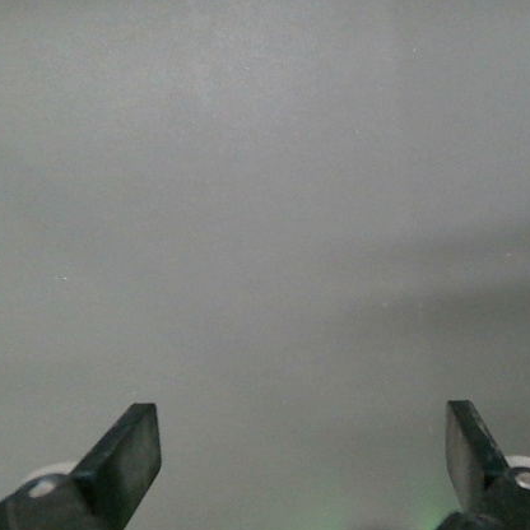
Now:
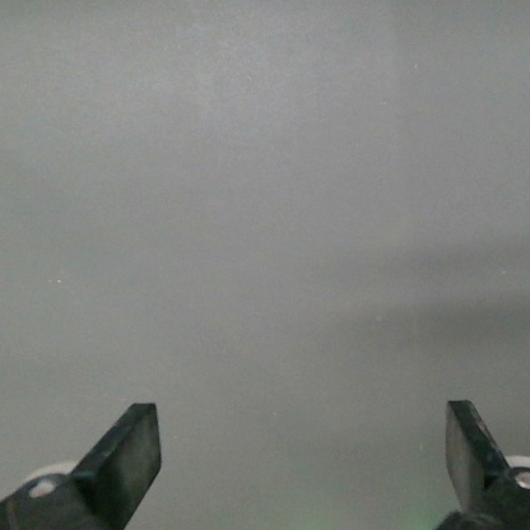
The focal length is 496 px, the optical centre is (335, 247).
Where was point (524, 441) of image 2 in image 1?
[529, 426]
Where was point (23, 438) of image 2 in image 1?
[36, 434]
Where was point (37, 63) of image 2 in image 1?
[34, 59]
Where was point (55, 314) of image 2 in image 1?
[62, 310]
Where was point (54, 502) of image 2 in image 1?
on the gripper
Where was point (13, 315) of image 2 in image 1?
[21, 313]
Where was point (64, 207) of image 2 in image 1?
[67, 203]
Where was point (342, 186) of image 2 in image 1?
[343, 173]
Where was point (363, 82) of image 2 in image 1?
[362, 67]
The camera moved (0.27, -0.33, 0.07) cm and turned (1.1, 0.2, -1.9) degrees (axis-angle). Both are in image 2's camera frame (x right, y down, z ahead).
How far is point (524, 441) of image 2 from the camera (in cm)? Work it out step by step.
Same point in image 1: (529, 426)
Lens distortion: small
Without the rotation = (529, 426) rotated by (-1.1, -0.2, 1.9) degrees = (522, 443)
Parallax in x = 522 - 524 = -2 px, too small to triangulate
Depth by eye ≈ 62.8 cm
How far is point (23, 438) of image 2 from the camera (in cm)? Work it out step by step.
Same point in image 1: (36, 434)
Lens distortion: small
Without the rotation = (36, 434) rotated by (-1.1, -0.2, 1.9) degrees = (25, 435)
Parallax in y = 435 - 438 = -3 px, too small to triangulate
Depth by eye ≈ 64.2 cm
